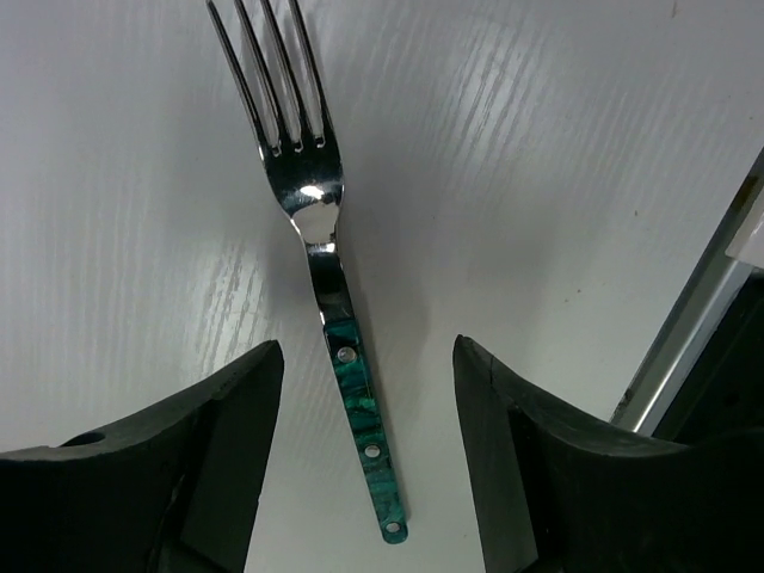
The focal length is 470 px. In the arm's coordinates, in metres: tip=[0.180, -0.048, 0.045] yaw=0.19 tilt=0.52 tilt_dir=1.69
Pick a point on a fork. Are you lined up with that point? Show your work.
Fork: at (303, 166)
Spot straight below the gripper: (367, 320)
Gap right in the picture ~ -0.018 m
Gap up in the picture ~ 0.055 m
Picture right, in the arm's axes = (cos(yaw), sin(yaw)) = (cos(0.19), sin(0.19)) = (0.982, 0.189)
Picture up, in the arm's axes = (-sin(yaw), cos(yaw)) = (-0.189, 0.982)
Move = gap right * picture right + gap up * picture up = -0.018 * (0.982, 0.189) + 0.055 * (-0.189, 0.982) = (-0.028, 0.051) m
Goal = tip + move = (0.180, -0.048) + (-0.028, 0.051) = (0.152, 0.003) m
Length of the move = sqrt((-0.028)**2 + 0.051**2) = 0.058 m
Lined up (within 0.02 m)? 0.058 >= 0.02, so no
